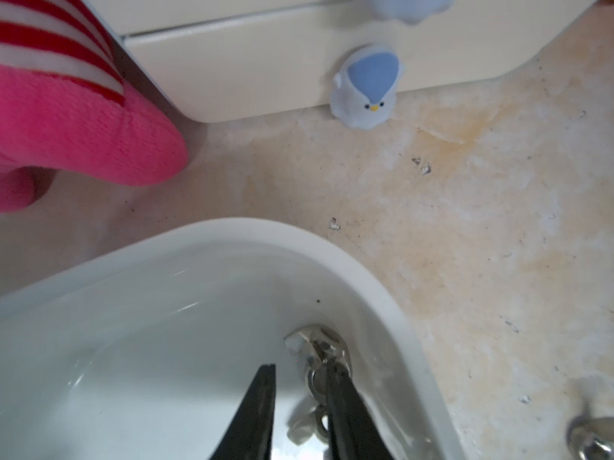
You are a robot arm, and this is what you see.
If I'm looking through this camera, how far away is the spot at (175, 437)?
About 120 mm.
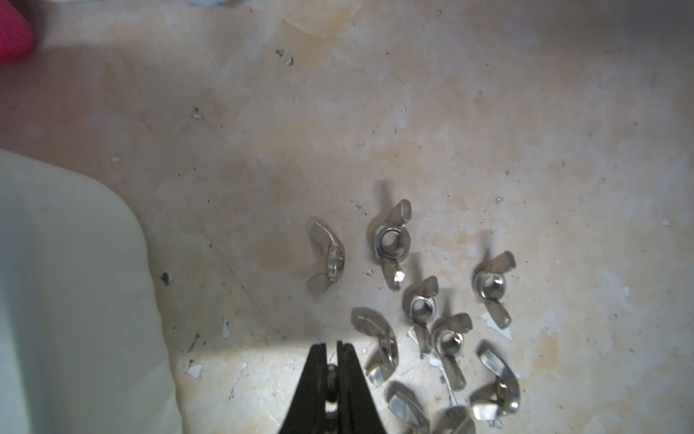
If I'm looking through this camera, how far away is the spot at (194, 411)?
About 122 mm.
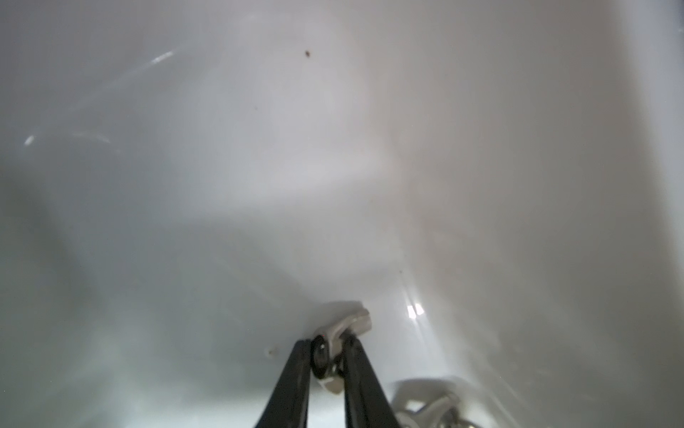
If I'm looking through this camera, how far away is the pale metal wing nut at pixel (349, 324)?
About 91 mm.
